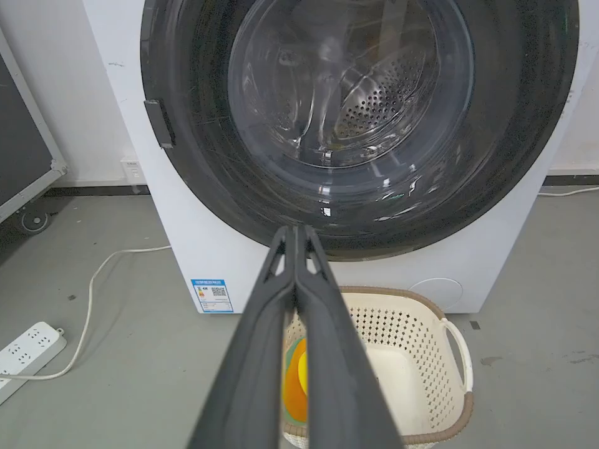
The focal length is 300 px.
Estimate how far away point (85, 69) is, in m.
0.90
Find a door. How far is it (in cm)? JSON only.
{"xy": [207, 168], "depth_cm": 42.3}
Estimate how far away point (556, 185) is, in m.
1.03
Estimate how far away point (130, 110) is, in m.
0.41
